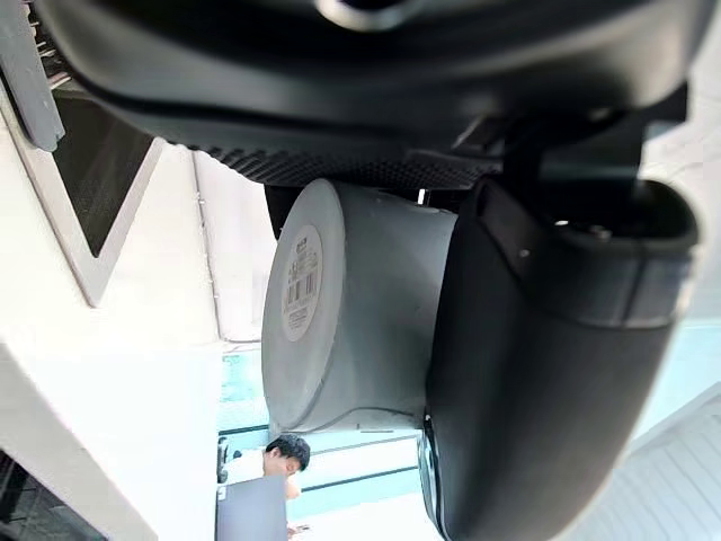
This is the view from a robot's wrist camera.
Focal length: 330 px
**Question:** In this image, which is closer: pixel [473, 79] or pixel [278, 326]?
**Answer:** Closer: pixel [473, 79]

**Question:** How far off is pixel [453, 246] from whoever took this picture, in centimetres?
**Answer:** Maybe 6.4 cm.

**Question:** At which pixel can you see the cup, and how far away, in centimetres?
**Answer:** [348, 306], 6.9 cm

